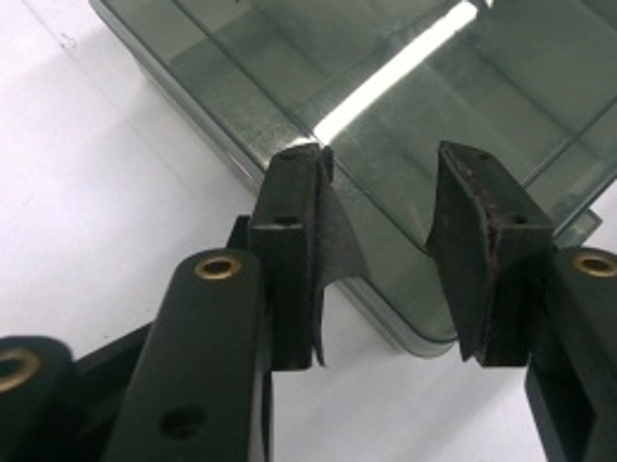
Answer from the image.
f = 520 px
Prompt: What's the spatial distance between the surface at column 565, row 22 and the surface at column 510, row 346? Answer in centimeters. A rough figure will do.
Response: approx 10 cm

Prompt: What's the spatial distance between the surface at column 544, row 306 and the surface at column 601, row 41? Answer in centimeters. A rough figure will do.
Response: approx 10 cm

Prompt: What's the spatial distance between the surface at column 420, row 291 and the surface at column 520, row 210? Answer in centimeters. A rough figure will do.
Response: approx 3 cm

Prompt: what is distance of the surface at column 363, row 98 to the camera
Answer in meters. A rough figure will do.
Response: About 0.13 m from the camera.

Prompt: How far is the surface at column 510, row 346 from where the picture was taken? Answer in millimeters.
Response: 84 mm, roughly.

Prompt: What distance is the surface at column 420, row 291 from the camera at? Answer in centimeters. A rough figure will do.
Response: It's roughly 10 cm from the lens.

